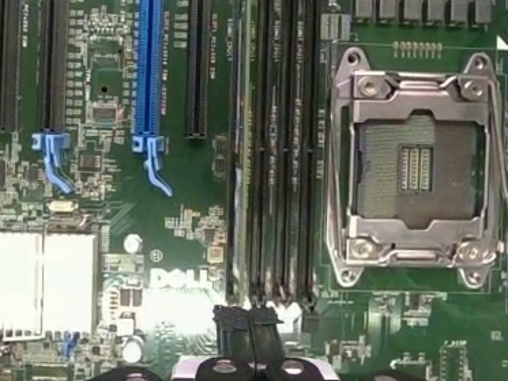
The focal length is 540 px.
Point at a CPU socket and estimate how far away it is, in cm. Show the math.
Pixel: (417, 193)
Endpoints: (418, 265), (421, 74)
Span in the image = √((421 - 418)² + (265 - 74)²) = 191 px
Physical span ≈ 8.2 cm
Depth = focal length × physical span / span in the image = 540 × 8.2 / 191 = 23.2 cm
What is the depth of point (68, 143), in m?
0.229
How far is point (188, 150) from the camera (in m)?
0.231
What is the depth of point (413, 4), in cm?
22.9
